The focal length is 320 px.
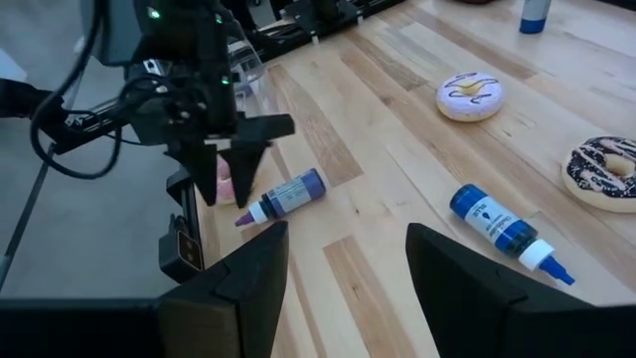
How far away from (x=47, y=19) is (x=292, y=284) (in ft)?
17.38

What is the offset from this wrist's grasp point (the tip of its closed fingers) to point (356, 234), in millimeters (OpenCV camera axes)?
(33, 42, 260)

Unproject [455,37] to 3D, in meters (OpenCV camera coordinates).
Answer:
(0.247, -0.257, 0.572)

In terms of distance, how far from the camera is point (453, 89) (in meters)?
0.44

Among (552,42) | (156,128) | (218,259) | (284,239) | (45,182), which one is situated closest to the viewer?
(284,239)

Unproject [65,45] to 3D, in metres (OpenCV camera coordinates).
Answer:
(-2.833, -1.523, 3.574)

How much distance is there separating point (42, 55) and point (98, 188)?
8.289 feet

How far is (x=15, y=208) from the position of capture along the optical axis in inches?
89.31

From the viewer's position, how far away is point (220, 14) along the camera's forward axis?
0.32m

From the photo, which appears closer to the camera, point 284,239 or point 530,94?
point 284,239

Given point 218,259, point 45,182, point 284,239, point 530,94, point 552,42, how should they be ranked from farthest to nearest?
point 45,182 > point 552,42 > point 530,94 > point 218,259 > point 284,239

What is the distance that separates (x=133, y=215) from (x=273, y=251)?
2103 mm

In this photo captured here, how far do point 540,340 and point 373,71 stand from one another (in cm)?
56.9

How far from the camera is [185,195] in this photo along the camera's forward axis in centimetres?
48.8

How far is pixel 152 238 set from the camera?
1.72 m

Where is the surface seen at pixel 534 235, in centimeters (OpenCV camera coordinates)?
(19.4, 4.8, 28.6)

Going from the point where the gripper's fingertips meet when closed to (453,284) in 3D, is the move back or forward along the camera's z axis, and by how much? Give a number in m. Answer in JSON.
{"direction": "back", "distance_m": 0.033}

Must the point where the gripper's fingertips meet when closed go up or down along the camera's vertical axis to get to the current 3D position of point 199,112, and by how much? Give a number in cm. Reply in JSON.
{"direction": "up", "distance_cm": 8.2}

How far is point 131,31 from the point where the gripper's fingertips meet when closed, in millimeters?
239

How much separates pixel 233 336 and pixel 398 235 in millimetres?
317

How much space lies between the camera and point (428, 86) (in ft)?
1.66

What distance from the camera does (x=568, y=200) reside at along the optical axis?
12.97 inches

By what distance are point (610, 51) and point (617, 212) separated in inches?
11.16

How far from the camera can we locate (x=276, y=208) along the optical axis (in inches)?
15.42

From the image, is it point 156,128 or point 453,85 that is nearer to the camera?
point 156,128

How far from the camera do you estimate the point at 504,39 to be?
53.0cm
